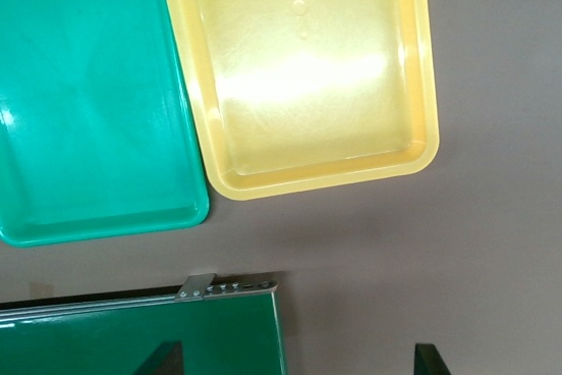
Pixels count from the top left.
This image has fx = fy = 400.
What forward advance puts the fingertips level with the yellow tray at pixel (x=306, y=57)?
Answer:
Close to 304 mm.
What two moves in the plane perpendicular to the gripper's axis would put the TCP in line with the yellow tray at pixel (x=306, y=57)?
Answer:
It's 11 mm to the left and 197 mm up.
